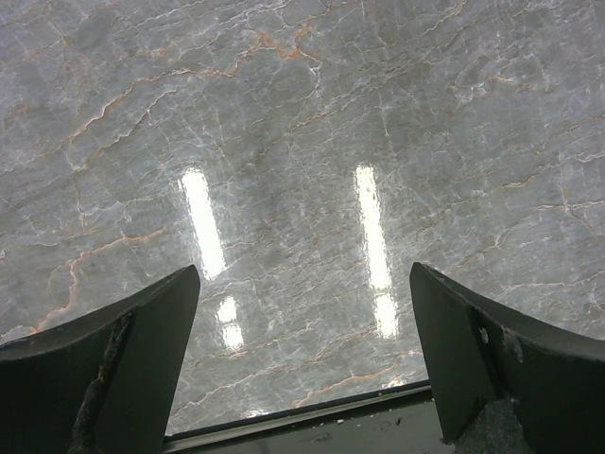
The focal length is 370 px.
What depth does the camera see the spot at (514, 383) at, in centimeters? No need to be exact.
Roughly 7 centimeters from the viewpoint.
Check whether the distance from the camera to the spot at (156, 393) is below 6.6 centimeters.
No
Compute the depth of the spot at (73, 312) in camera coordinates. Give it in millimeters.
Close to 299 millimeters.
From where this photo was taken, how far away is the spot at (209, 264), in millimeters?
Looks like 301 millimeters.
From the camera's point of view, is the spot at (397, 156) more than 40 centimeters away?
No
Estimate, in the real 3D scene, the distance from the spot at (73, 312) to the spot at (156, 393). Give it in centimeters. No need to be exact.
Estimated: 24 centimeters.
